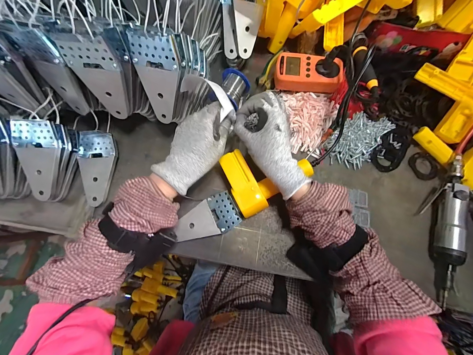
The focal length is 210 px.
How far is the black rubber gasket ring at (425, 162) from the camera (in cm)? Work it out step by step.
Edge pixels: (408, 165), (438, 166)
Actual size across the view ≈ 6.1 cm
Apparent size = √((438 - 408)² + (166 - 165)²) = 30 px
Distance = focal length × actual size / apparent size = 210 × 6.1 / 30 = 42.7 cm
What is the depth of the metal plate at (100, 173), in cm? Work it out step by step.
Edge pixels: (100, 131), (92, 206)
Actual size across the view ≈ 14.7 cm
Apparent size = √((100 - 92)² + (206 - 131)²) = 75 px
Distance = focal length × actual size / apparent size = 210 × 14.7 / 75 = 41.2 cm
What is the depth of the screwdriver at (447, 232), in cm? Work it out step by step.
Edge pixels: (456, 155), (444, 310)
Actual size across the view ≈ 28.0 cm
Apparent size = √((456 - 444)² + (310 - 155)²) = 155 px
Distance = focal length × actual size / apparent size = 210 × 28.0 / 155 = 37.9 cm
